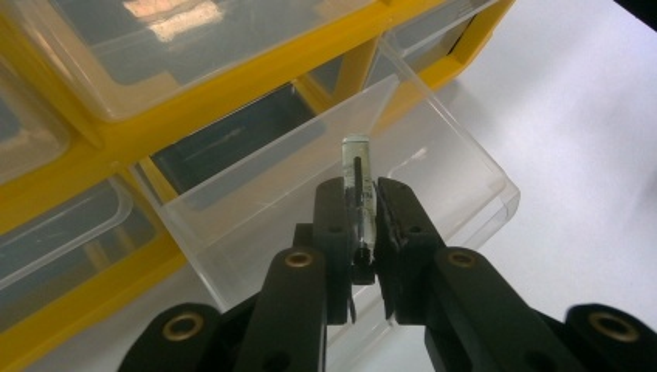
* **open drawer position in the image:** [433, 169]
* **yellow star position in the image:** not in the image
